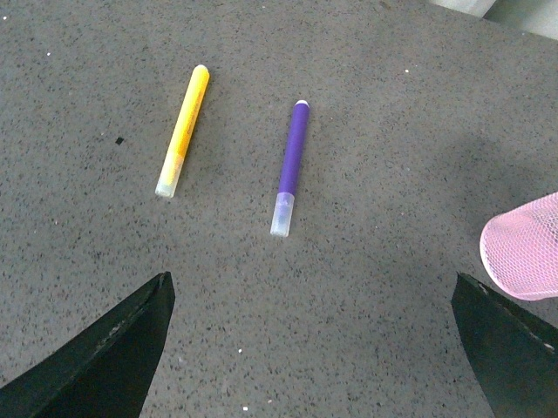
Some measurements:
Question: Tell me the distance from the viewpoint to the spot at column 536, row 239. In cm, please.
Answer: 25.1 centimetres

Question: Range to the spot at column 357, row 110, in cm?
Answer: 34.8 centimetres

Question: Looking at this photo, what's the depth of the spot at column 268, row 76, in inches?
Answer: 13.7 inches

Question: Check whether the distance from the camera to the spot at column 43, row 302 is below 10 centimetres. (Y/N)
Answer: N

